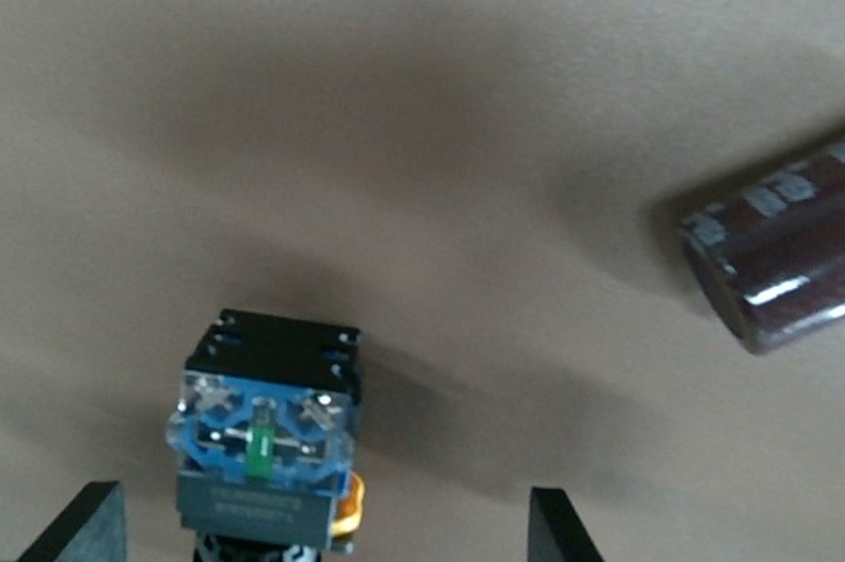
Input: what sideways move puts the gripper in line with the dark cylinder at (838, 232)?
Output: Right by 9.0 centimetres
